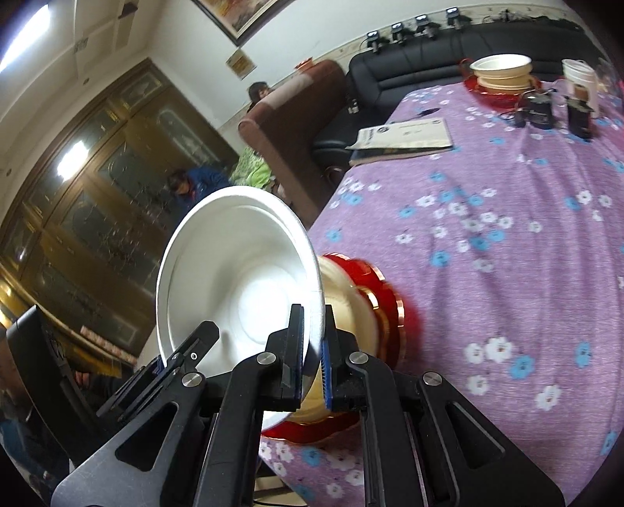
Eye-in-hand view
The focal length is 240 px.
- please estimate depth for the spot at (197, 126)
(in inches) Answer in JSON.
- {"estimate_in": 101.1}
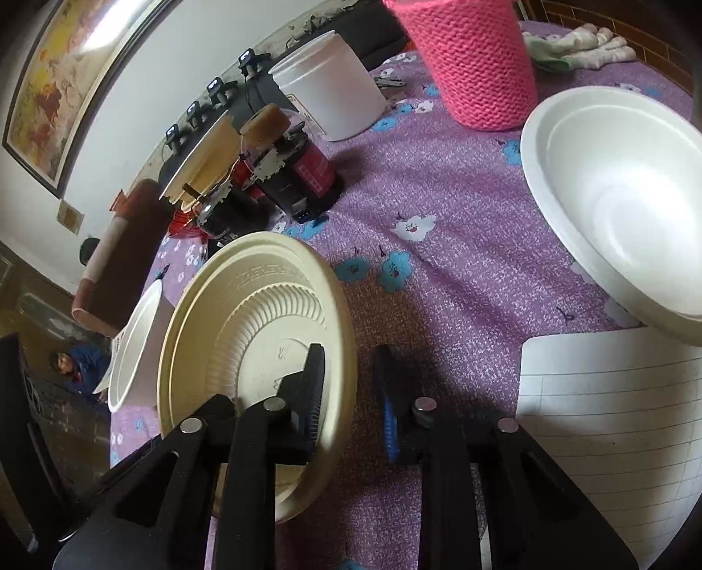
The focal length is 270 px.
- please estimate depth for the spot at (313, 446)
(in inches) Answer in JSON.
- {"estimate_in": 2.7}
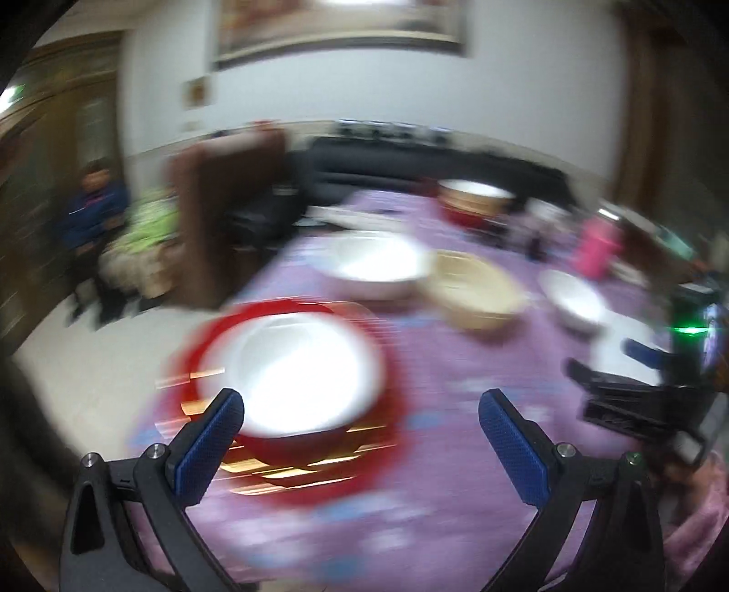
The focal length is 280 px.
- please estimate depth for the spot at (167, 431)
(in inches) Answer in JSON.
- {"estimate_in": 7.8}
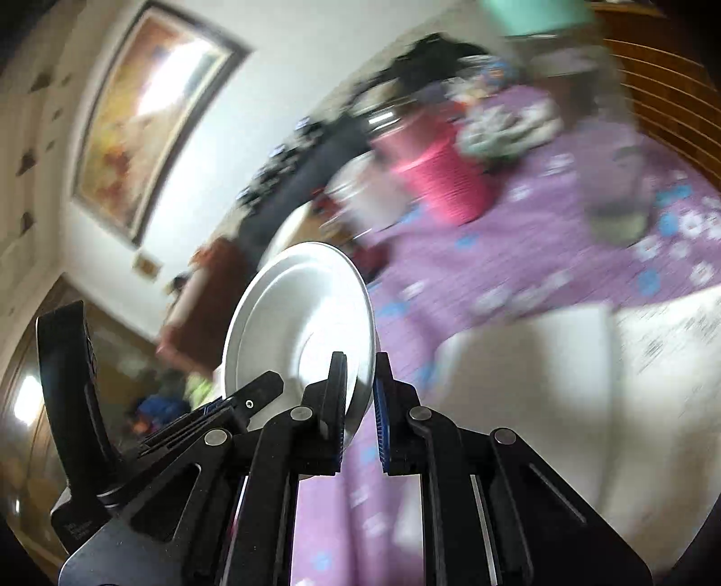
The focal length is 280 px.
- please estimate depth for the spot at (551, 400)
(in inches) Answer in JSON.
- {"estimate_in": 5.3}
